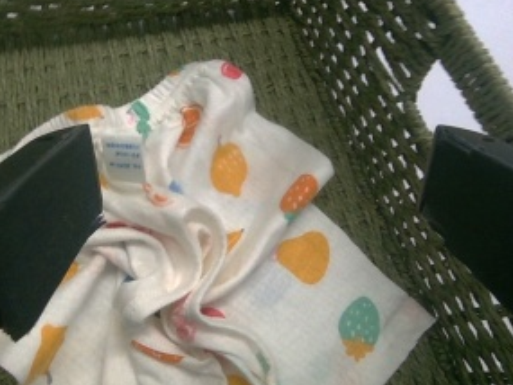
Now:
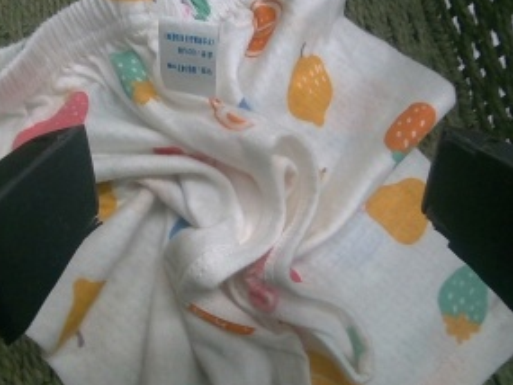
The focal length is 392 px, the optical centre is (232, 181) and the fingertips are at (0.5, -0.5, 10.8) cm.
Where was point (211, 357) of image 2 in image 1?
[150, 382]
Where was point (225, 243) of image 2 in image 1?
[152, 290]
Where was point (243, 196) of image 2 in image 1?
[174, 255]
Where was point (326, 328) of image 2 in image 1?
[234, 350]
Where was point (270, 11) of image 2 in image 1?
[195, 113]
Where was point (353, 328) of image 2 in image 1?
[258, 350]
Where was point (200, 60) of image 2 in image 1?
[132, 159]
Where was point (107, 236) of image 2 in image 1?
[68, 291]
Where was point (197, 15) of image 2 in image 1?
[139, 121]
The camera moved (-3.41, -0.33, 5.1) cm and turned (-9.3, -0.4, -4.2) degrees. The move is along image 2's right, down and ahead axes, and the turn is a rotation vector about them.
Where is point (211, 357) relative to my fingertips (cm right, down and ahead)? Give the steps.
In image 1: (150, 382)
Lens distortion: small
Without the rotation = (150, 382) rotated by (9.3, 0.4, 4.2) degrees = (147, 301)
Shift in x = 147 - 211 = -64 px
Pixels from centre = 147 - 232 = -85 px
Depth = (focal length * move right - pixels from centre * move ahead) / shift = (392 * (-3.41) - (-85) * 5.1) / (-64) = (-1336.72 - (-433.5)) / (-64) = -903.22 / (-64) = 14.1 cm
Right of the camera = (x - centre x) * depth / focal length = (211 - 232) * 14.1 / 392 = -0.8 cm
Down from the camera = (y - centre y) * depth / focal length = (357 - 181) * 14.1 / 392 = 6.3 cm
From the fingertips = (right, down, depth) - fingertips = (-0.8, 6.3, 14.1) - (0.5, -0.5, 10.8) = (-1.3, 6.8, 3.3) cm
Would closing now pinch that exact spot? no
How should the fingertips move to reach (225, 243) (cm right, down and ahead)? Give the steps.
In image 1: (152, 290)
Lens distortion: small
Without the rotation = (152, 290) rotated by (9.3, 0.4, 4.2) degrees = (152, 218)
Shift in x = 152 - 225 = -73 px
Pixels from centre = 152 - 232 = -80 px
Depth = (focal length * move right - pixels from centre * move ahead) / shift = (392 * (-3.41) - (-80) * 5.1) / (-73) = (-1336.72 - (-408)) / (-73) = -928.72 / (-73) = 12.7 cm
Right of the camera = (x - centre x) * depth / focal length = (225 - 232) * 12.7 / 392 = -0.2 cm
Down from the camera = (y - centre y) * depth / focal length = (243 - 181) * 12.7 / 392 = 2.0 cm
From the fingertips = (right, down, depth) - fingertips = (-0.2, 2.0, 12.7) - (0.5, -0.5, 10.8) = (-0.7, 2.5, 1.9) cm
Would closing now pinch that exact spot? no
